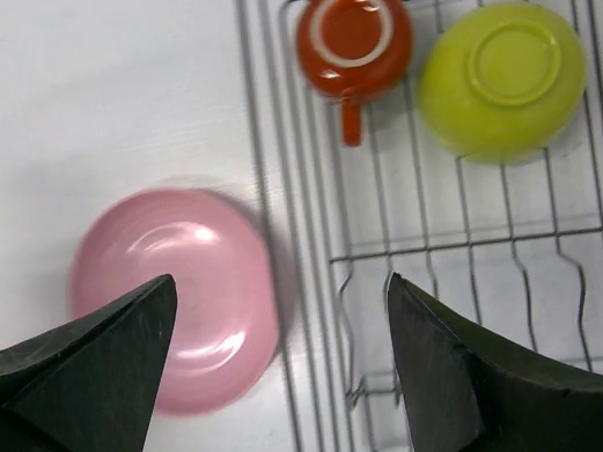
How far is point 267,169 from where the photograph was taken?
15.56 inches

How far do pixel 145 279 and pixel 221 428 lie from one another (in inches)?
6.08

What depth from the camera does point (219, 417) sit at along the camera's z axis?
0.413m

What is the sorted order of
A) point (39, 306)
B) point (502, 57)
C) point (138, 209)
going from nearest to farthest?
1. point (502, 57)
2. point (138, 209)
3. point (39, 306)

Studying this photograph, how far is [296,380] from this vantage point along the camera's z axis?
1.303 feet

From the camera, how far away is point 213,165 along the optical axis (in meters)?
0.406

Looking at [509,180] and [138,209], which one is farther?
[138,209]

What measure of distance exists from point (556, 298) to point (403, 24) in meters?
0.236

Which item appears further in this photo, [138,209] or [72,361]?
[138,209]

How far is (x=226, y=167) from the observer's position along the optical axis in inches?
15.86

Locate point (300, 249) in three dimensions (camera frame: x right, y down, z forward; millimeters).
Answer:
(-1, 20, 392)

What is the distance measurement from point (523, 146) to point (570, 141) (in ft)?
0.227

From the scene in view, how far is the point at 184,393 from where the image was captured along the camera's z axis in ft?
1.338

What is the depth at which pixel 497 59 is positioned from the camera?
284 mm

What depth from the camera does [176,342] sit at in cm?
41.7

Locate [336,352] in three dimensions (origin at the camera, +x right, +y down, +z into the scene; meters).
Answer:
(0.030, 0.108, 0.389)

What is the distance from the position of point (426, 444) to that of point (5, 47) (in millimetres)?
524
